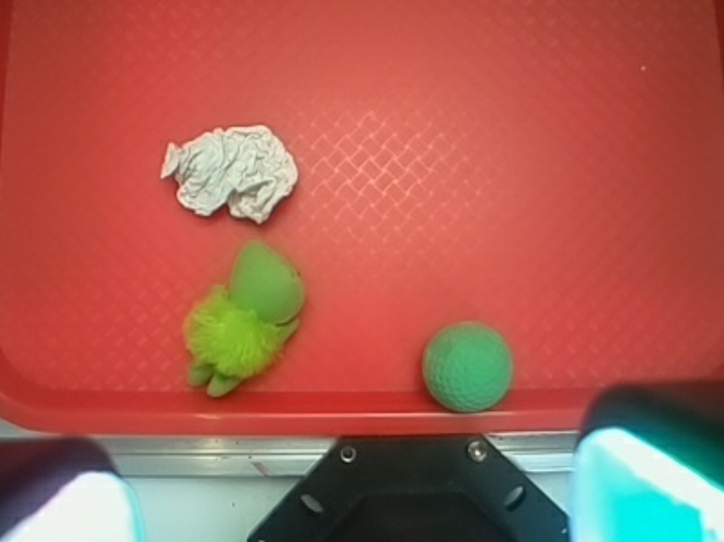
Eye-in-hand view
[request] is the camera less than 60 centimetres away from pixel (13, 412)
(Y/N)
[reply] Y
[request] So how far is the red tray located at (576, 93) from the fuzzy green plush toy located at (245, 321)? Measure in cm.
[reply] 20.3
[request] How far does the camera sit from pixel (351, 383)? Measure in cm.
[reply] 29.0
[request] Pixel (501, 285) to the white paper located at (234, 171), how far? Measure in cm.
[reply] 14.2
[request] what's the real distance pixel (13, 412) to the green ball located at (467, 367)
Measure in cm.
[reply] 21.2
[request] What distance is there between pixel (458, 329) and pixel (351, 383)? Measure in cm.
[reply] 5.8
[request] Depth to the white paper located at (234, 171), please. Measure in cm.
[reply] 29.0
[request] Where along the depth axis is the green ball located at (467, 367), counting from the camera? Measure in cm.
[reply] 26.9
